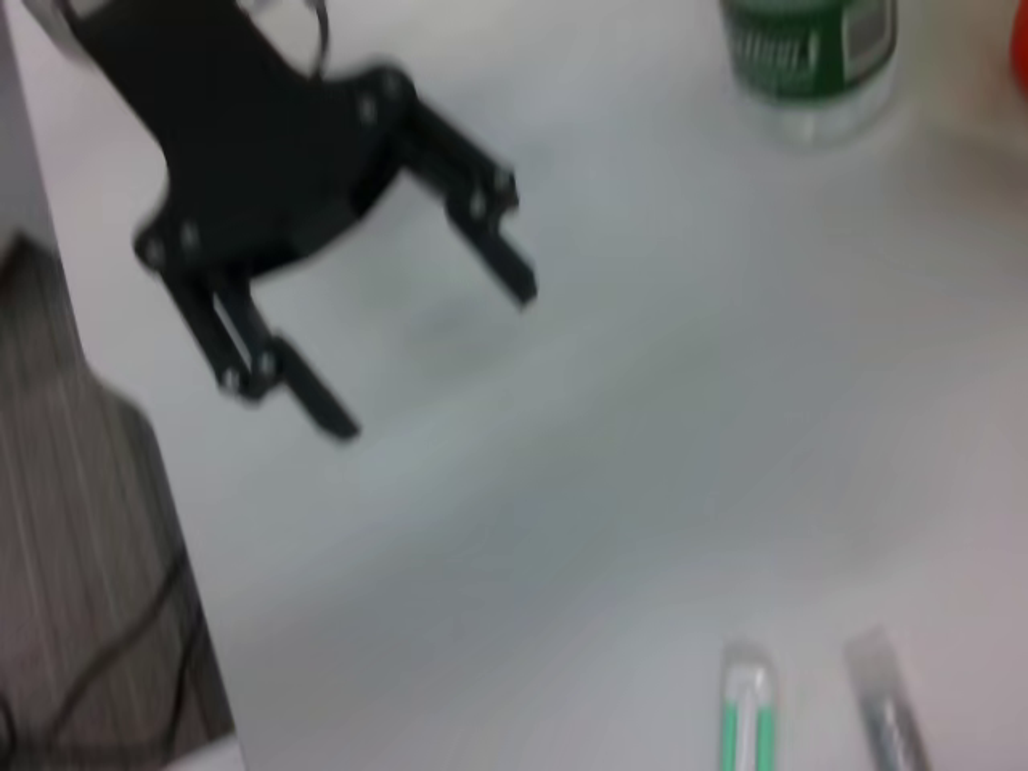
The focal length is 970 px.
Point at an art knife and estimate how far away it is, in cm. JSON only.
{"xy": [749, 717], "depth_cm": 30.6}
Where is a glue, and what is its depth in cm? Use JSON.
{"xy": [890, 726], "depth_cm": 29.3}
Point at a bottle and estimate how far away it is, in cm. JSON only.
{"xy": [811, 58], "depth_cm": 32.9}
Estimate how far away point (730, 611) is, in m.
0.319
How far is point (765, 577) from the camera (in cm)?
31.9
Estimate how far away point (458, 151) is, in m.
0.283
